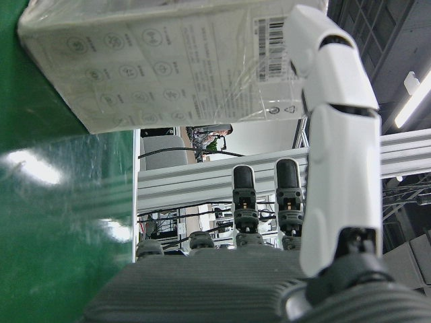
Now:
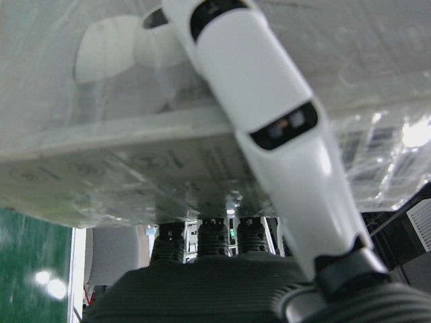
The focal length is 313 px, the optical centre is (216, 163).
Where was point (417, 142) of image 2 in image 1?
out of view
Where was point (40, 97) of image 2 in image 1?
out of view
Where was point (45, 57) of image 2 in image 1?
out of view
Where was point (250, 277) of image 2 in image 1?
on the gripper
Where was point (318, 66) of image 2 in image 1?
out of view
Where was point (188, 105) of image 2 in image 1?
out of view
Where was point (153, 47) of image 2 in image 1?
out of view
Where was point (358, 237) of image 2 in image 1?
on the gripper
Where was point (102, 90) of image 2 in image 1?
out of view
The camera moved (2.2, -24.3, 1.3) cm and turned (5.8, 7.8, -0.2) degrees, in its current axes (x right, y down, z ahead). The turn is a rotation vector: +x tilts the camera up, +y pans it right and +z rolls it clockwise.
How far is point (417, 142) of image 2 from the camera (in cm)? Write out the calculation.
Match in image 1: out of view, so can't triangulate
Depth by eye ≈ 10.7 cm
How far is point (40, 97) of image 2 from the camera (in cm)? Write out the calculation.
Match in image 1: out of view, so can't triangulate
Depth by eye ≈ 11.9 cm
